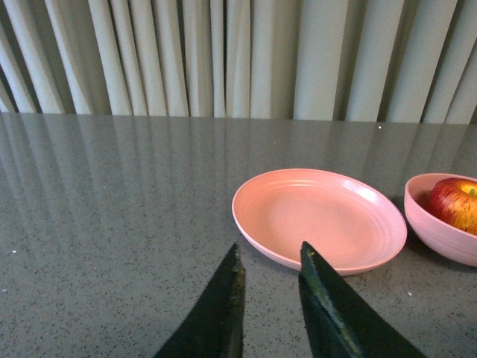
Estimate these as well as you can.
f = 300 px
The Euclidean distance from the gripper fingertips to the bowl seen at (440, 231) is 258 millimeters.
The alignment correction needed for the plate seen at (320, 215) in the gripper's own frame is 94 millimeters to the right and 154 millimeters down.
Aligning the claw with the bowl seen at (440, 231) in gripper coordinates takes 184 millimeters to the right and 111 millimeters down.
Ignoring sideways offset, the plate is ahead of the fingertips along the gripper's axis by 227 millimeters.
